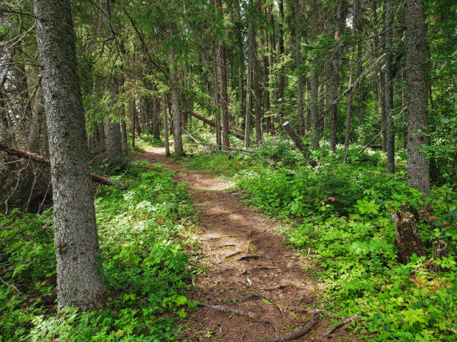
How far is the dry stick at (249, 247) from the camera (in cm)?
475.0
